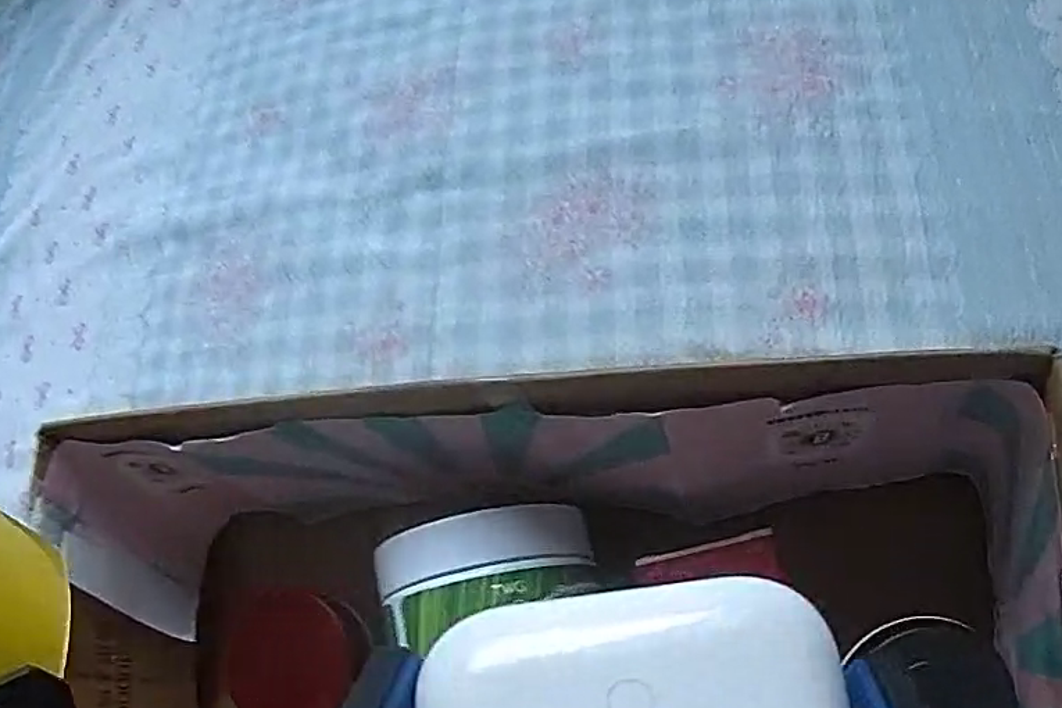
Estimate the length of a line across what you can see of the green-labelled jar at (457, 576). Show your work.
Real size ~ 6.4 cm
Opposite edges: (383, 606), (585, 525)
Apparent size = sqrt((585 - 383)**2 + (606 - 525)**2) = 218 px
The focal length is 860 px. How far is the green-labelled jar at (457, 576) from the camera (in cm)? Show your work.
Distance = focal length * real size / apparent size = 860 * 6.4 / 218 = 25.2 cm
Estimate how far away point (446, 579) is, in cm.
23.3
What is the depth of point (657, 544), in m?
0.285
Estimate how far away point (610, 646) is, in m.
0.109
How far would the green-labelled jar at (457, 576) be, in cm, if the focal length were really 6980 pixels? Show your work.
Distance = focal length * real size / apparent size = 6980 * 6.4 / 218 = 204.9 cm
